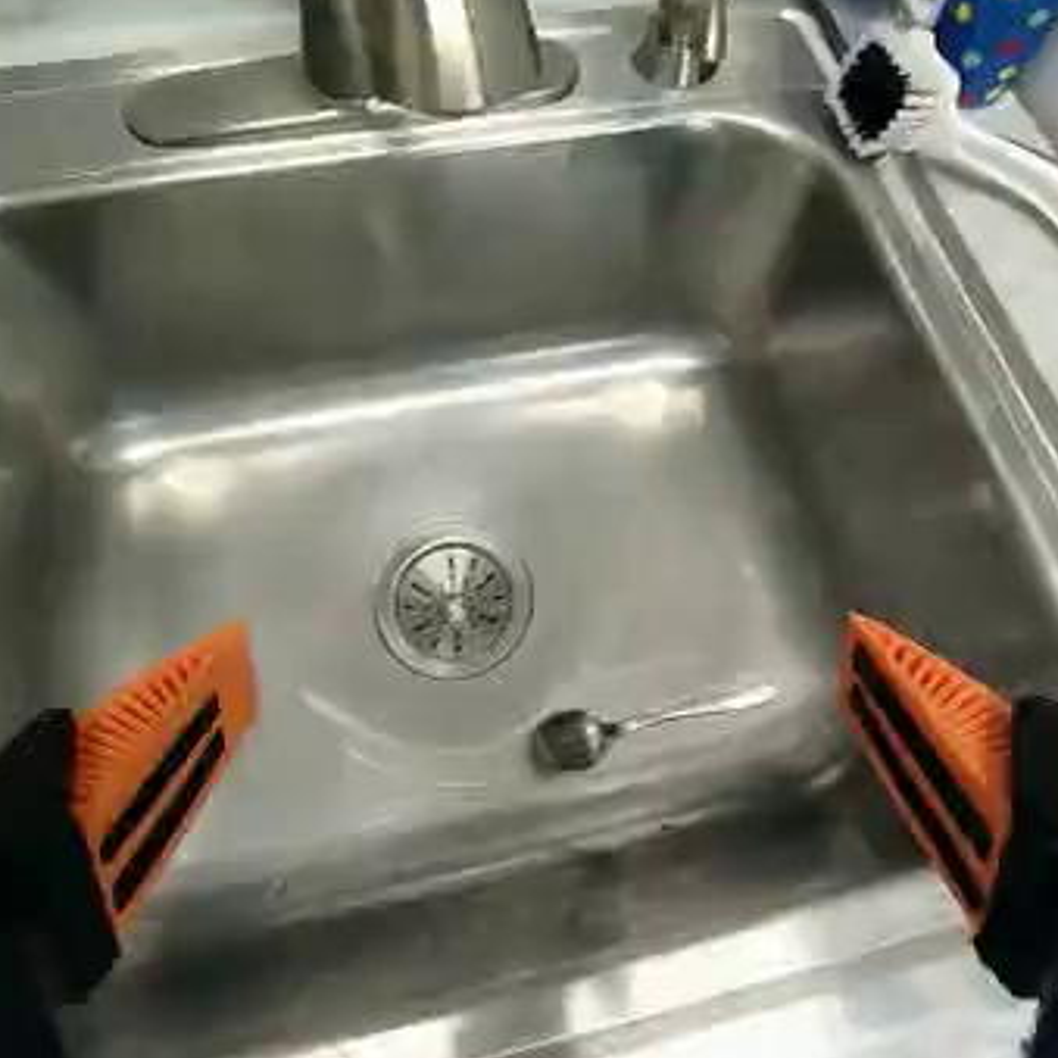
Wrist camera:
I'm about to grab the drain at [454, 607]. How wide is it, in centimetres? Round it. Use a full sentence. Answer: To grasp the drain at [454, 607], the gripper must open about 11 cm.
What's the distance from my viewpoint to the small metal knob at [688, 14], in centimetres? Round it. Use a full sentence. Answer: In camera coordinates, the small metal knob at [688, 14] has a depth of 42 cm.
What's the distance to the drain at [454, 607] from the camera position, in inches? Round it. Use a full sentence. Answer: The drain at [454, 607] appears at a camera distance of 21 in.
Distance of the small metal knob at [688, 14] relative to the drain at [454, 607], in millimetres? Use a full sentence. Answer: The vector from the drain at [454, 607] to the small metal knob at [688, 14] has a length of 399 mm.
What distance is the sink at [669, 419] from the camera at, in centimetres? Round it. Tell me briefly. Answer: The sink at [669, 419] sits 59 cm from the camera.
